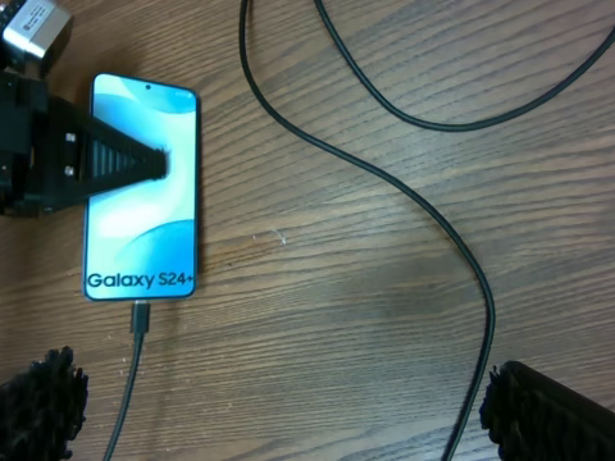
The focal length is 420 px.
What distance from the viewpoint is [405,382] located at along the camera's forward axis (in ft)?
0.952

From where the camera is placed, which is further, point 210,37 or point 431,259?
point 210,37

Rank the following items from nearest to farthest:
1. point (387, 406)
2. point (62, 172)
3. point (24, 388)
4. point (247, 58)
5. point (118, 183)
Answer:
1. point (24, 388)
2. point (62, 172)
3. point (118, 183)
4. point (387, 406)
5. point (247, 58)

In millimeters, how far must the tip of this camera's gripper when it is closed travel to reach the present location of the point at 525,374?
49

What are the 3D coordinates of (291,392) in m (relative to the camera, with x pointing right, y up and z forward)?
(-0.012, -0.120, 0.308)

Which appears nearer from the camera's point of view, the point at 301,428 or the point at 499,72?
the point at 499,72

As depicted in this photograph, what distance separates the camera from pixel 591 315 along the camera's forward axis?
0.265 meters

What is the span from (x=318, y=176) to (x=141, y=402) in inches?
9.20

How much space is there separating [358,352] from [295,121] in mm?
174

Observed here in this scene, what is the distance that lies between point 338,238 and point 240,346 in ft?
0.368

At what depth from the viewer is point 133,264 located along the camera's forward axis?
0.286 m

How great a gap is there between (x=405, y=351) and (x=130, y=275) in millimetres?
198

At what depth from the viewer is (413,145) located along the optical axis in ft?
0.944

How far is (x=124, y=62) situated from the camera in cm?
33.7

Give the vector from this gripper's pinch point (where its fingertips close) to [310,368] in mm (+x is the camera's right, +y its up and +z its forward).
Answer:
(5, -66, 210)

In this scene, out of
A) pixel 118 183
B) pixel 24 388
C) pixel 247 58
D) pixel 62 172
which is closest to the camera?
pixel 24 388

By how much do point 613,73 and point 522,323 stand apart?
166mm

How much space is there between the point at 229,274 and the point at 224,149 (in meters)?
0.097

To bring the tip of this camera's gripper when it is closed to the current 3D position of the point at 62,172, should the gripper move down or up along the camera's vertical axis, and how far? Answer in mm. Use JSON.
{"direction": "up", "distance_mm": 70}

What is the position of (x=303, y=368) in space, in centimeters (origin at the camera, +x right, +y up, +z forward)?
(-0.3, -10.1, 30.6)

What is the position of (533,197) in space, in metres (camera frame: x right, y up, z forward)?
(0.146, 0.021, 0.272)

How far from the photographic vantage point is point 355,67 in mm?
293

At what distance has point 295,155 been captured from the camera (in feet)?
1.003

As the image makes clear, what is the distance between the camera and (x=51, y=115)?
0.784ft

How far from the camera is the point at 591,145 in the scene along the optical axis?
0.264 m

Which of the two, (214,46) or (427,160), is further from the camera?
(214,46)

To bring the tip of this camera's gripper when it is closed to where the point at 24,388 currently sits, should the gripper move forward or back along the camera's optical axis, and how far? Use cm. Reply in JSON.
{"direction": "back", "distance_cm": 2.1}
